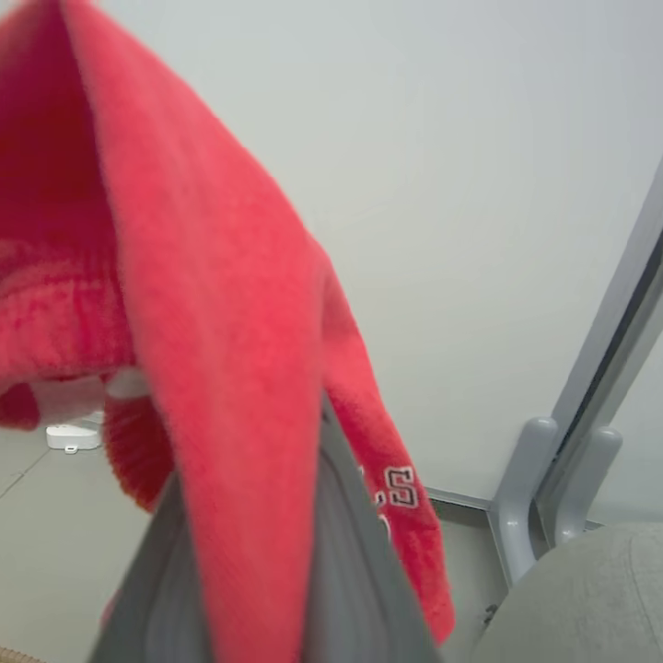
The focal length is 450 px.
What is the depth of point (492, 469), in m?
0.633
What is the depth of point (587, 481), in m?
0.593
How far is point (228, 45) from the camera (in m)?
0.472
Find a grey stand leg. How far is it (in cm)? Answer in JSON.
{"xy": [537, 443], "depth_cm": 58.9}
